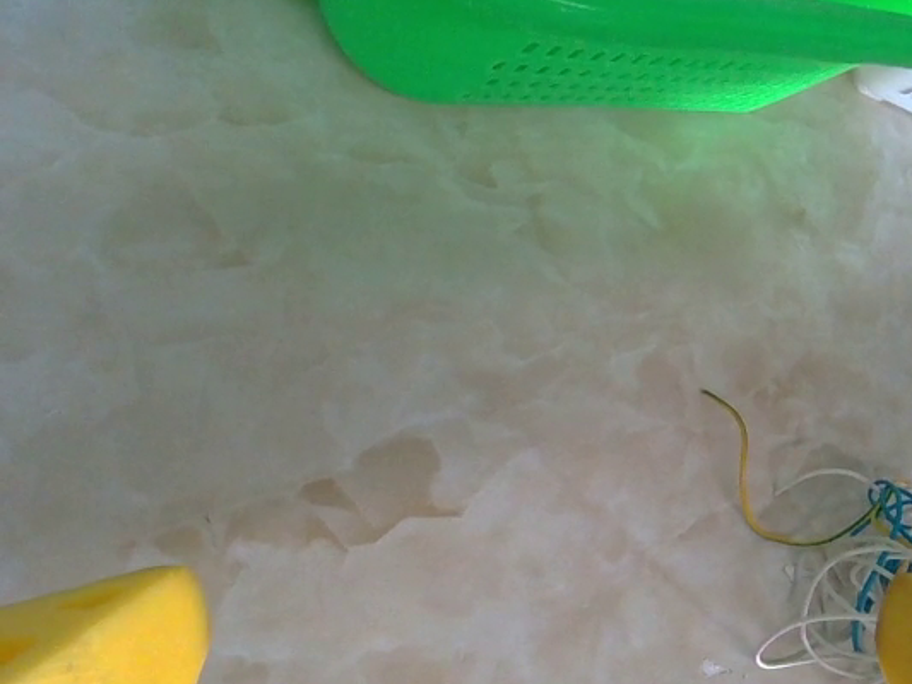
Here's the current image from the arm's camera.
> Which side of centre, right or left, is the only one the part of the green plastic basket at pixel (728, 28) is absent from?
Left.
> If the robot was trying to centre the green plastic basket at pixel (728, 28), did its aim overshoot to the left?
Yes.
